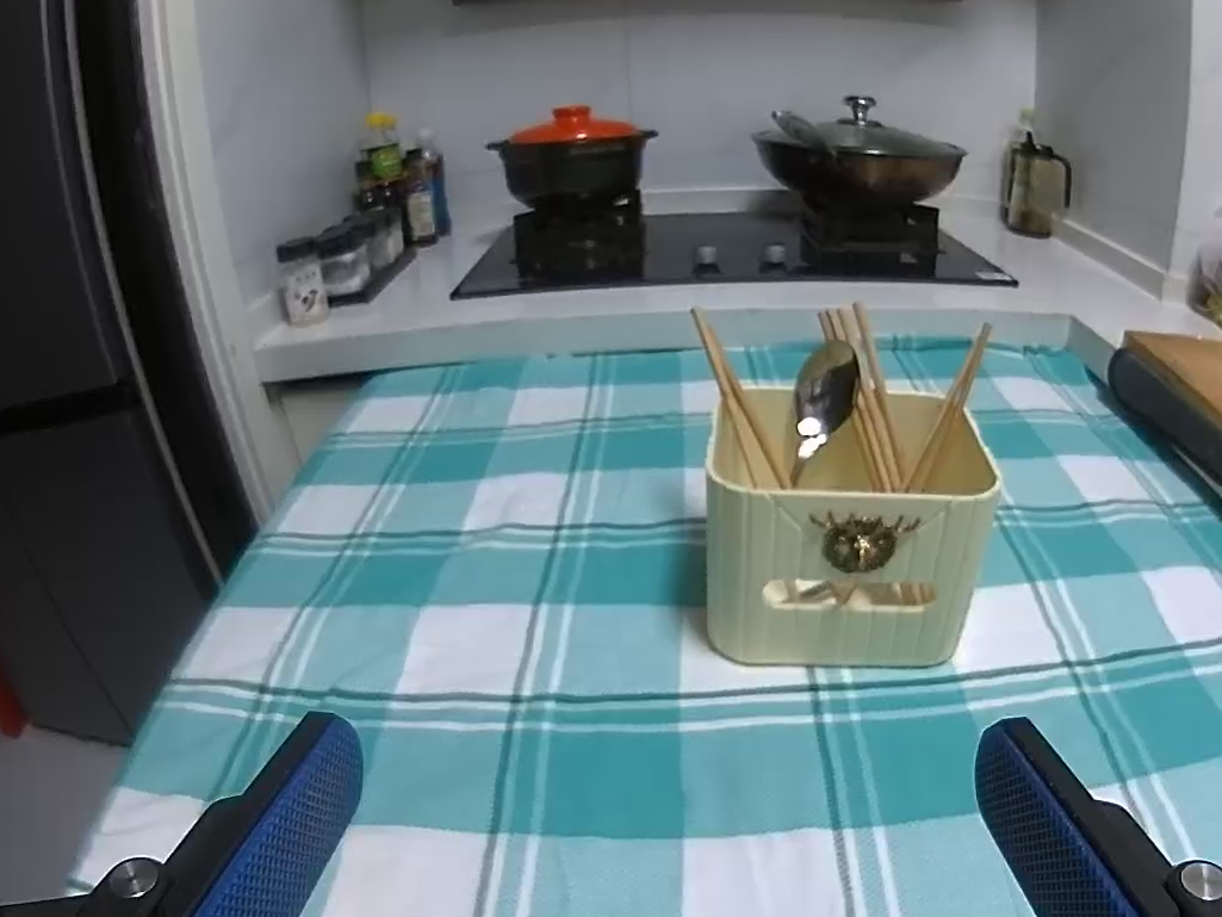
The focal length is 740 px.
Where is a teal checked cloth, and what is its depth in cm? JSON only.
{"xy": [646, 903], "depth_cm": 30.6}
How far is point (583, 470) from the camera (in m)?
0.625
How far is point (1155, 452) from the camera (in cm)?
62.1
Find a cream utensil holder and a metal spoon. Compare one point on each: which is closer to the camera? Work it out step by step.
Cream utensil holder: pixel (838, 532), depth ≈ 37.0 cm
Metal spoon: pixel (825, 386), depth ≈ 44.4 cm
Comparison: 37.0 < 44.4
Closer to the camera: cream utensil holder
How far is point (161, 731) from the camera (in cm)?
38.2
